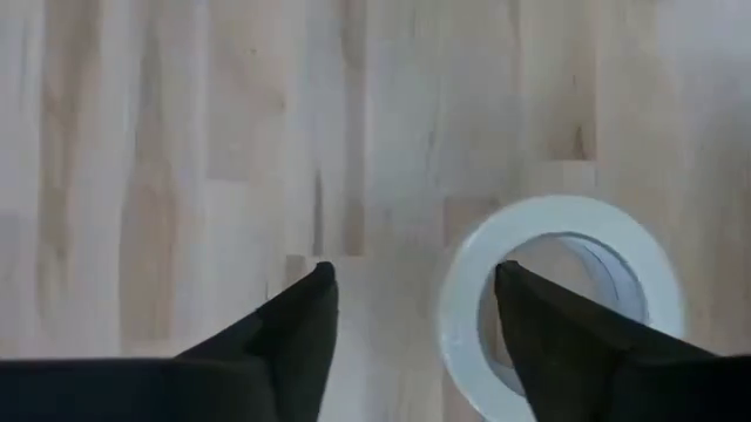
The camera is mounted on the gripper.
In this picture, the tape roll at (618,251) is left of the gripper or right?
Right
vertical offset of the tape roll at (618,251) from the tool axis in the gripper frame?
Down by 25mm
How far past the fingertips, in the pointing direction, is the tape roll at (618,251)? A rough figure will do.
~66mm
